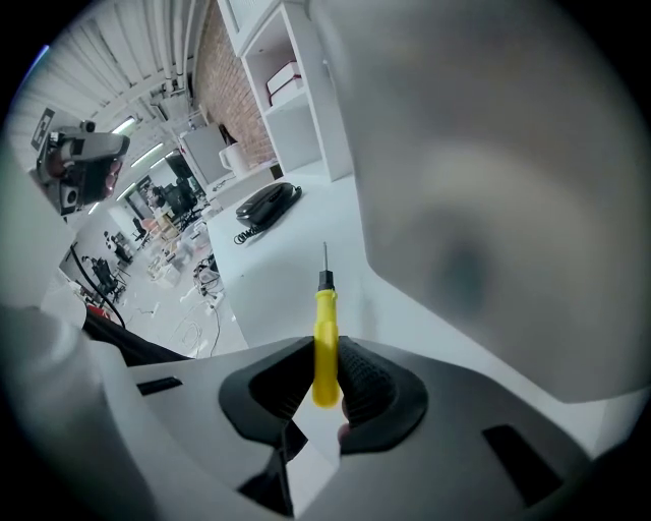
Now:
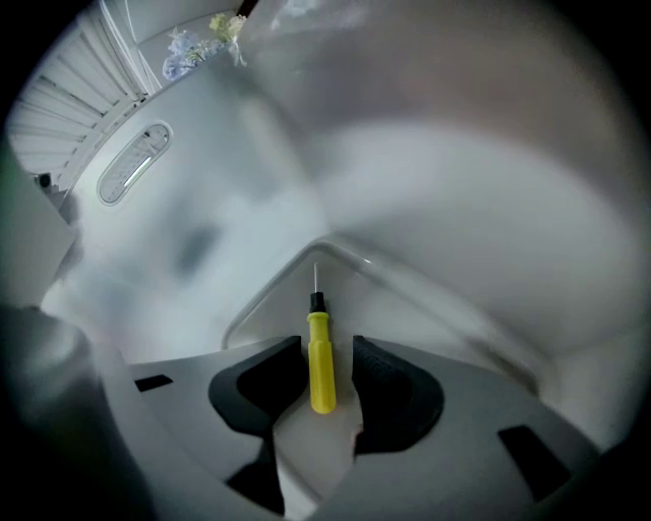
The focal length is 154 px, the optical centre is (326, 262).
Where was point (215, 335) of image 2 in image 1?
[358, 260]
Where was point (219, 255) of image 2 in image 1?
[313, 208]
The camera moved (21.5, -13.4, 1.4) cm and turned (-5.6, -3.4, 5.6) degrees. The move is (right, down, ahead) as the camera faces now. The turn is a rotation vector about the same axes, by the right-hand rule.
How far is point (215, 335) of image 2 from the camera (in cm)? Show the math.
In image 1: (358, 260)
Lens distortion: too large to triangulate
Depth ≈ 18.5 cm
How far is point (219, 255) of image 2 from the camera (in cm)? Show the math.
In image 1: (313, 208)
Lens distortion: too large to triangulate
Depth ≈ 30.2 cm
